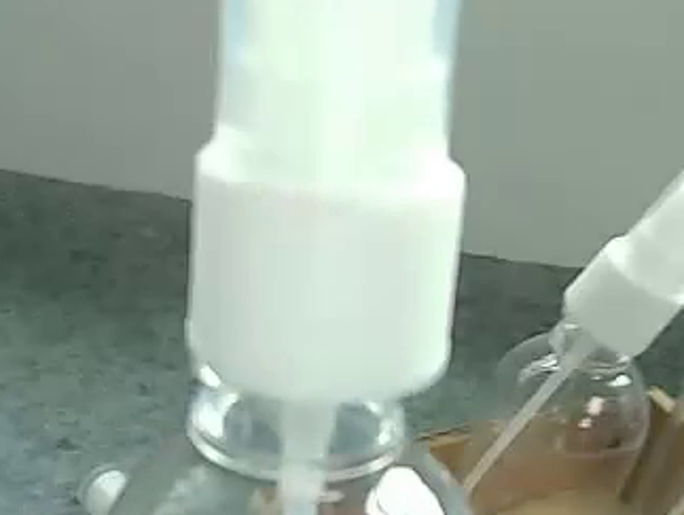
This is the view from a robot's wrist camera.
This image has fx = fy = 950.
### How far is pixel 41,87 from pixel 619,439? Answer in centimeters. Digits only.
34.2

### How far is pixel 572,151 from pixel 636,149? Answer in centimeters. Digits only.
2.8

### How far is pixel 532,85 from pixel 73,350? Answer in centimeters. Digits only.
23.5

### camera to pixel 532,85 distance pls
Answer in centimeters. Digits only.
44.5

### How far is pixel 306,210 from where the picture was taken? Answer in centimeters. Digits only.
6.9

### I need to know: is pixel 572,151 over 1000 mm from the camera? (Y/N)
N

